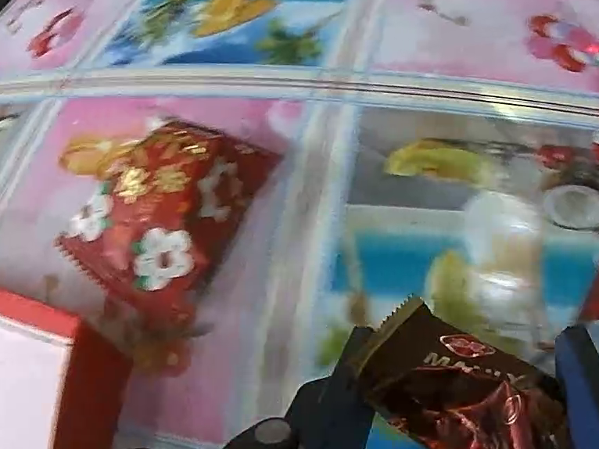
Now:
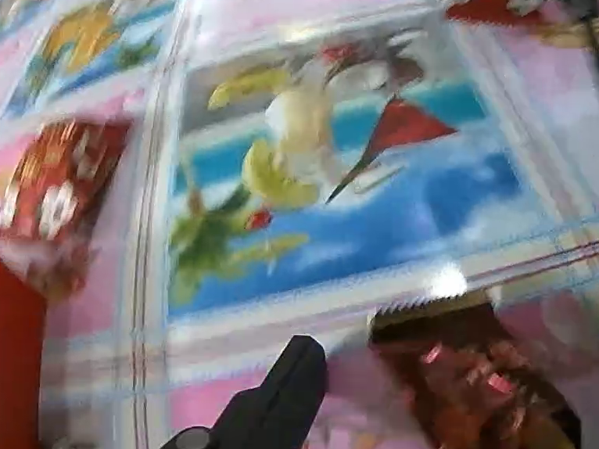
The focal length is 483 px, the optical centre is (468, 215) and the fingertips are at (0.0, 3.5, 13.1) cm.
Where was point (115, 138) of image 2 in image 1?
[256, 172]
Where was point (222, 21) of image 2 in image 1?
[408, 45]
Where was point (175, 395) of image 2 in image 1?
out of view
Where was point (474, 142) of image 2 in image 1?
out of view
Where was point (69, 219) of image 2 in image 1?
[179, 276]
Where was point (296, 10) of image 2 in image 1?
[503, 68]
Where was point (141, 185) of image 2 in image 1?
[284, 251]
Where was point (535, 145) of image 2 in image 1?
out of view
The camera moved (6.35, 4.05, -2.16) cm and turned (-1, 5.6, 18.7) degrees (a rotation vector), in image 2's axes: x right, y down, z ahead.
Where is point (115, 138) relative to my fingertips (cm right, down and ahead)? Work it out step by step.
Match in image 1: (256, 172)
Lens distortion: too large to triangulate
Depth ≈ 16.0 cm
Right of the camera ≈ -14.7 cm
Down from the camera ≈ -3.2 cm
From the fingertips = (right, down, depth) - fingertips = (-14.7, -3.2, 16.0) - (0.0, 3.5, 13.1) = (-14.7, -6.7, 2.9) cm
Between the fingers? no
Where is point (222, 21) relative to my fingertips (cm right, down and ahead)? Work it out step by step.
Match in image 1: (408, 45)
Lens distortion: too large to triangulate
Depth ≈ 22.1 cm
Right of the camera ≈ -13.3 cm
Down from the camera ≈ -10.4 cm
From the fingertips = (right, down, depth) - fingertips = (-13.3, -10.4, 22.1) - (0.0, 3.5, 13.1) = (-13.3, -13.9, 9.0) cm
Between the fingers? no
